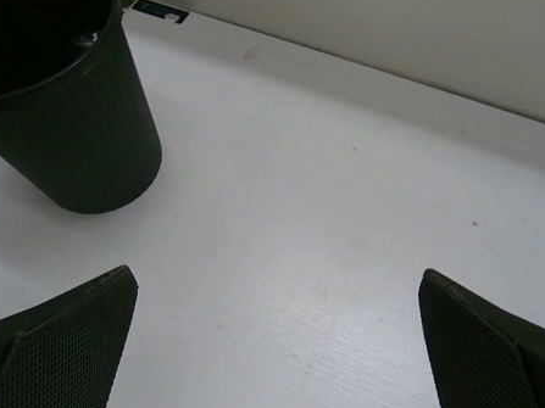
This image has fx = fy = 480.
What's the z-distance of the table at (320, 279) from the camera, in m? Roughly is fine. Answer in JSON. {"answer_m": 0.63}
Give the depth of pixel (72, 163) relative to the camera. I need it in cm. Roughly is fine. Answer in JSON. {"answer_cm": 58}
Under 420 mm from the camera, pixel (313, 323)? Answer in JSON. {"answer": false}
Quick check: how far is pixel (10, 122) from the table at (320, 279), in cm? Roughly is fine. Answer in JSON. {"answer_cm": 40}
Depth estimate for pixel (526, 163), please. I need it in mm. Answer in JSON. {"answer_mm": 688}
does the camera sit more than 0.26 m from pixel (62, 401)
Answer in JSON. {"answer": false}
